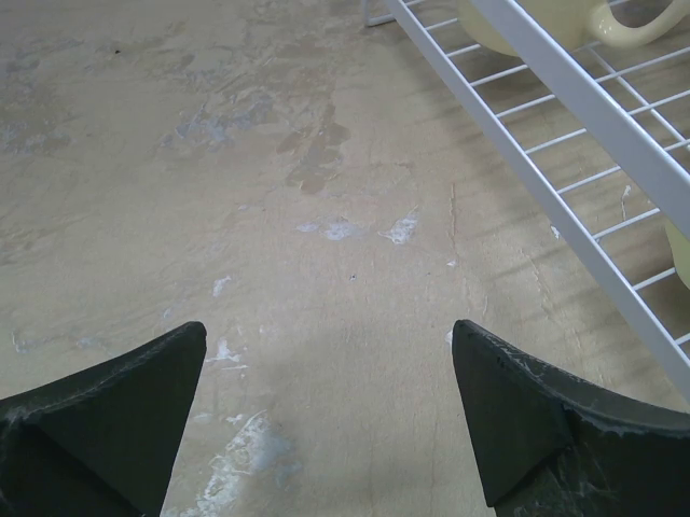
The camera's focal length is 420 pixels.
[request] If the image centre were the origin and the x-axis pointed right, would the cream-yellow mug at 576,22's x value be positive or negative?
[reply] positive
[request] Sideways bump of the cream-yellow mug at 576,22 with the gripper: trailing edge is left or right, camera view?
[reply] left
